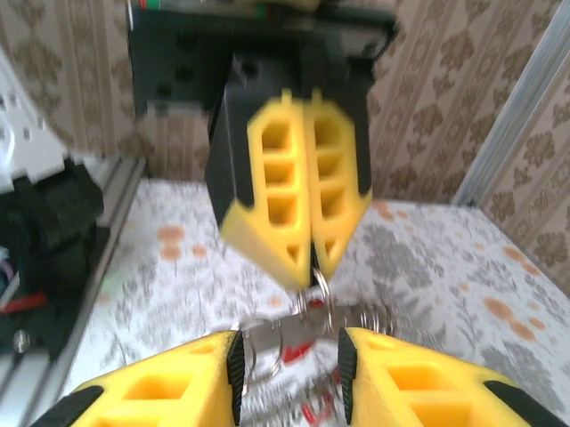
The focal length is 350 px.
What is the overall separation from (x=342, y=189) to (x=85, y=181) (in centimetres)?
31.9

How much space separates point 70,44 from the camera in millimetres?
542

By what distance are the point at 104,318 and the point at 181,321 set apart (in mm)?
82

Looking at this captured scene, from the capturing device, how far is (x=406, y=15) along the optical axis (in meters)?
0.590

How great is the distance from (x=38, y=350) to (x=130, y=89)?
0.435 meters

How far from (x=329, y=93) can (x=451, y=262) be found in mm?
546

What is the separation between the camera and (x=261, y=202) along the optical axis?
110mm

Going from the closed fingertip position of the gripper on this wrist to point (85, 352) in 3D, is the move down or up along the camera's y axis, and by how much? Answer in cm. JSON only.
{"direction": "down", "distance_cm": 10.4}

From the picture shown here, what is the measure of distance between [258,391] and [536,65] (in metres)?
0.754

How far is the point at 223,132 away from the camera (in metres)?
0.111

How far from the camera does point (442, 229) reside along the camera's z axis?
0.663 m

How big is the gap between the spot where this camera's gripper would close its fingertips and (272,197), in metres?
0.045

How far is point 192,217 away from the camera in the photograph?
0.552m

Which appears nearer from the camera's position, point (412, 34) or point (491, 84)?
point (412, 34)

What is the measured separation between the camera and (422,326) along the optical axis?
0.456m

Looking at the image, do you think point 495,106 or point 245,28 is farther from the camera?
point 495,106

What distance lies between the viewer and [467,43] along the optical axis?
2.073 feet

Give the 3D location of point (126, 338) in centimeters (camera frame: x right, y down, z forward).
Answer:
(-17.0, 13.3, 36.6)

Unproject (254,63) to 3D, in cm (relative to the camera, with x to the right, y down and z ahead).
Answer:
(-1.1, -5.0, 11.5)

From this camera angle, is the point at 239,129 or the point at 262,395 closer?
the point at 239,129

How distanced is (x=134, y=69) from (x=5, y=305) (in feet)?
1.230

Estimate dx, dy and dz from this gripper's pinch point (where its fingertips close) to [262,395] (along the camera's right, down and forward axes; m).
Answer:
(-0.026, 0.144, 0.247)

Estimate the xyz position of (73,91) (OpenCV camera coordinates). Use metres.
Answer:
(-0.363, -0.207, 0.582)

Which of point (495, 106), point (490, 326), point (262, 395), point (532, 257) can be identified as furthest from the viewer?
point (495, 106)

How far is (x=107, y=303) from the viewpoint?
15.58 inches

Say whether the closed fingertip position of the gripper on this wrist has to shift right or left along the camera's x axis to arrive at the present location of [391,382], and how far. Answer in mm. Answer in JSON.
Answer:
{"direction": "right", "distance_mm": 18}

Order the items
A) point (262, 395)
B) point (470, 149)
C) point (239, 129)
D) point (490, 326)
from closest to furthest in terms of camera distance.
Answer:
1. point (239, 129)
2. point (262, 395)
3. point (490, 326)
4. point (470, 149)
